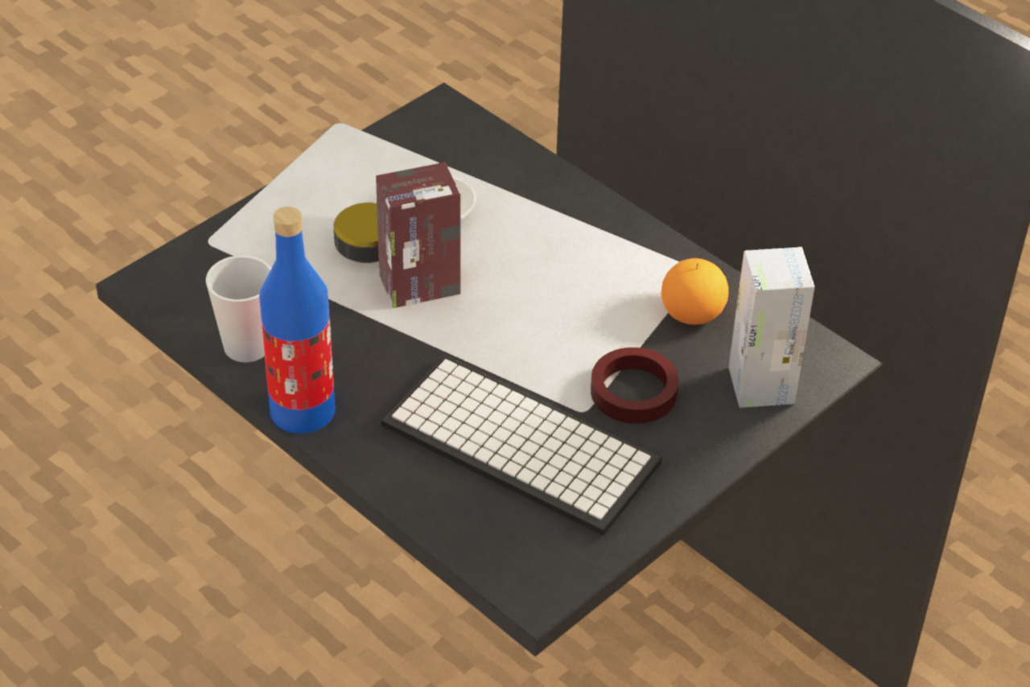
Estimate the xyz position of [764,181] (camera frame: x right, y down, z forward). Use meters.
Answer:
(0.349, -0.227, 2.818)

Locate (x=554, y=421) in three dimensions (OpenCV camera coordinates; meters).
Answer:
(0.045, 0.090, 2.333)

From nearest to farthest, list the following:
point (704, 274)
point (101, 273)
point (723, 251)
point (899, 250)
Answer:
point (704, 274) < point (899, 250) < point (723, 251) < point (101, 273)

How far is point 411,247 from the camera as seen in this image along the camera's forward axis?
2424mm

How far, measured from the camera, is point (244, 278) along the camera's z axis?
2402mm

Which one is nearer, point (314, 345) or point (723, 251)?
point (314, 345)

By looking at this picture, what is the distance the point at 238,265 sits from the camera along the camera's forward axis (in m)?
2.39

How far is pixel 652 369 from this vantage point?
2.41 m

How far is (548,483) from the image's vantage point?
2.27 m

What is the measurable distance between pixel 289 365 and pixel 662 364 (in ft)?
1.47

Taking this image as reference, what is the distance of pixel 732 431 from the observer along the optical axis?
2350 millimetres

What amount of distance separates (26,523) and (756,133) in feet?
4.82

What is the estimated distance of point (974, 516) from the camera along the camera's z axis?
3.49 meters

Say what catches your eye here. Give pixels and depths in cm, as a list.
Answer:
- can (357, 232): 253.1 cm
- box (419, 234): 241.4 cm

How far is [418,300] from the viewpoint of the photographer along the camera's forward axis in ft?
8.17

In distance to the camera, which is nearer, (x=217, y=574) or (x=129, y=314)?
(x=129, y=314)

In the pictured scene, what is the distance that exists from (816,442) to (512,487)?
2.906ft

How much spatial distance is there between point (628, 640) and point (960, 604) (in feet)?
1.84
